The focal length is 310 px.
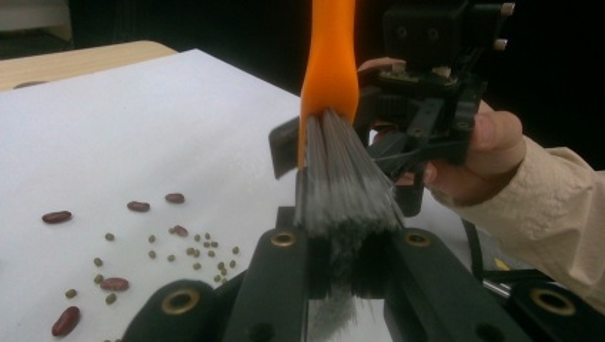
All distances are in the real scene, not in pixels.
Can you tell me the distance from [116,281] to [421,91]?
0.727 feet

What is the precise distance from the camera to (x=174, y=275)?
0.214m

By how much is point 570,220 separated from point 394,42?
189 mm

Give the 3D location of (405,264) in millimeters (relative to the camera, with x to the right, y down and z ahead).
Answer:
(21, 19, 64)

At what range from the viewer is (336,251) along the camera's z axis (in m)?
0.078

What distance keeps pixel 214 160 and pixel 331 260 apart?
10.51 inches

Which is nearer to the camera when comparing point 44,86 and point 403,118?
point 403,118

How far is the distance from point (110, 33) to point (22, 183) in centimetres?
129.8

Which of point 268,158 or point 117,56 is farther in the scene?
point 117,56

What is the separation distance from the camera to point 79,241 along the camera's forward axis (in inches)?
8.38

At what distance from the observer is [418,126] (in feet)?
0.479

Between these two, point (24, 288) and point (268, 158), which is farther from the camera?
point (268, 158)

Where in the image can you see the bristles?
(343, 185)

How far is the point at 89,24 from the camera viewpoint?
124.5 cm

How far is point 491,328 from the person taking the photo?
47mm

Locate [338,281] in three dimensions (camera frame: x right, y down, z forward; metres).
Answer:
(0.010, 0.029, 0.082)

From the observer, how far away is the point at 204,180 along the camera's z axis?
296 mm

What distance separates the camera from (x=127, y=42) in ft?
4.119
